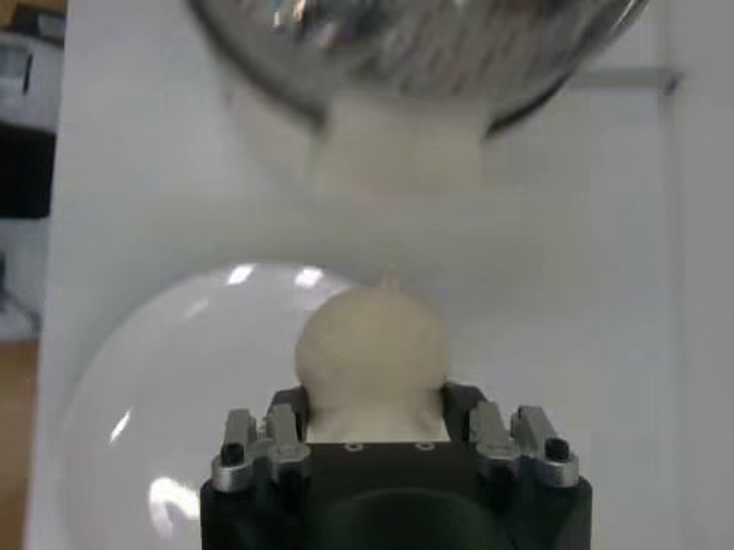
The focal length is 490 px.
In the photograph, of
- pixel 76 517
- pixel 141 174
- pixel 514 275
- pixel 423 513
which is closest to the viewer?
pixel 423 513

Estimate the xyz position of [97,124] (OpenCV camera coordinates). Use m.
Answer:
(-0.239, -0.133, 0.431)

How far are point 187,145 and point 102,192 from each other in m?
0.084

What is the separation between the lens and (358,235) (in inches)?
17.85

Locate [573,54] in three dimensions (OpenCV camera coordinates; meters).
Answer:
(0.107, -0.114, 0.259)

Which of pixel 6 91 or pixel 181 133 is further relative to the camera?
pixel 6 91

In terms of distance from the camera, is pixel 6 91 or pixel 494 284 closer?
pixel 494 284

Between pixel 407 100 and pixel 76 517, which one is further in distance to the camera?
pixel 76 517

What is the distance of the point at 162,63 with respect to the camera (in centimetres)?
44.8

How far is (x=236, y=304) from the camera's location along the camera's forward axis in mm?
407

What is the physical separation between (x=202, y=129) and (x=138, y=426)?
10.35 inches

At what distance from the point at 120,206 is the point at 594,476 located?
1.626ft

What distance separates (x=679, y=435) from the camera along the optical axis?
0.477 metres

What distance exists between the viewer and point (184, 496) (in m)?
0.395

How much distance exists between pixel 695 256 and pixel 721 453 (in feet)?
0.596

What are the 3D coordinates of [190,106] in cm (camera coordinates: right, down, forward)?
(-16.1, -15.3, 44.6)

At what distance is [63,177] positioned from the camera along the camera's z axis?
1.377 ft

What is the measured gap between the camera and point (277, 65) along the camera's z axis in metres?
0.260

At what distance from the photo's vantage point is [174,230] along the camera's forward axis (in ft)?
1.404

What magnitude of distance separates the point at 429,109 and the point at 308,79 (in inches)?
2.52

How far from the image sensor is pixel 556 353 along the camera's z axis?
0.468m

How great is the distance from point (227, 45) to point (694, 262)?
46.0 cm

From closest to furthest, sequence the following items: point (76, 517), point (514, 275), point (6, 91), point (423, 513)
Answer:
point (423, 513) → point (76, 517) → point (514, 275) → point (6, 91)
